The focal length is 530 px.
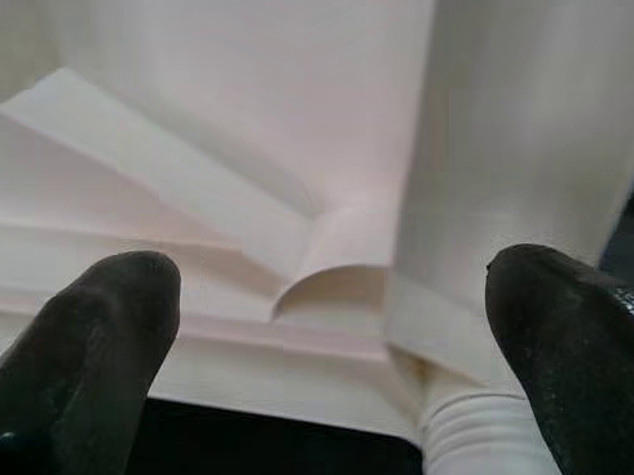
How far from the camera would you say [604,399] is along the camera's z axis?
0.07m

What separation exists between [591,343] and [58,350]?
69 millimetres

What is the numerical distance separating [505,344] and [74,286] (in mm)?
76

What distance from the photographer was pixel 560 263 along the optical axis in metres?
0.09

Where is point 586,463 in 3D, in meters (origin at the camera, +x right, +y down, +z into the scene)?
(0.037, 0.031, 0.074)

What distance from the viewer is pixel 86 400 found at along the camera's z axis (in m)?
0.06

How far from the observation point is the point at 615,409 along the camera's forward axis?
67 mm

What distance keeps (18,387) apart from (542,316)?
0.07 m

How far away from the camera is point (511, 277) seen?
96 mm

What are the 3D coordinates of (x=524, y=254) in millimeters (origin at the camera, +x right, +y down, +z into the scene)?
(36, 3, 94)

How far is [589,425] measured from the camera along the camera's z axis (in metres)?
0.07

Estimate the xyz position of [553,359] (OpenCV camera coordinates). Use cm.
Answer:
(3.6, 1.8, 8.1)

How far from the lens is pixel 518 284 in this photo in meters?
0.09

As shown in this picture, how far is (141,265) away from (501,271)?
0.215 ft

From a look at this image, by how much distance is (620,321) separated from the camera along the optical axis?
0.07 metres

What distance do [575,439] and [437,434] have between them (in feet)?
0.28

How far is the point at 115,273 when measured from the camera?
0.08 metres

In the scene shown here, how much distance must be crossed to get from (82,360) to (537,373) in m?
0.07
